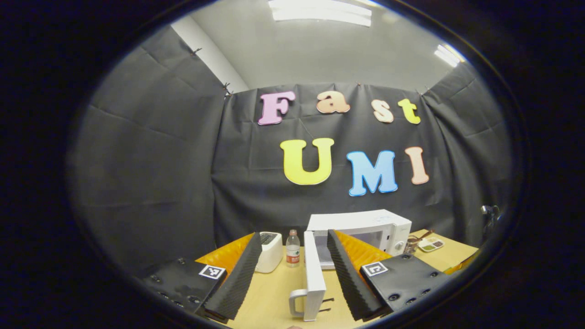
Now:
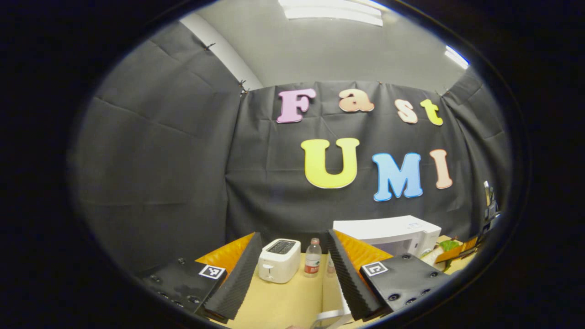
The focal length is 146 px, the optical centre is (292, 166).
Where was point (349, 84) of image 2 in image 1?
[328, 86]
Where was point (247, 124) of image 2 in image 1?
[230, 127]
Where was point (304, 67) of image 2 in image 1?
[287, 68]
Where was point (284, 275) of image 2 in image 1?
[268, 265]
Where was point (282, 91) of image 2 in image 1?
[263, 94]
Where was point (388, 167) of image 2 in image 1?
[362, 164]
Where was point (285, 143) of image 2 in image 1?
[266, 143]
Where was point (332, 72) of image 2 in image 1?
[315, 73]
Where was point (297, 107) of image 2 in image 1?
[277, 109]
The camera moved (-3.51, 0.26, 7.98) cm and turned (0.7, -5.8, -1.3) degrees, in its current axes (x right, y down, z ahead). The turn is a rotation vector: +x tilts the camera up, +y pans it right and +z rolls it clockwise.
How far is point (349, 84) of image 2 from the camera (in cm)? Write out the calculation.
Match in image 1: (328, 86)
Lens distortion: too large to triangulate
Depth ~ 102.4 cm
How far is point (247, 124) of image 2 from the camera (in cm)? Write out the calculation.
Match in image 1: (230, 127)
Lens distortion: too large to triangulate
Depth ~ 100.9 cm
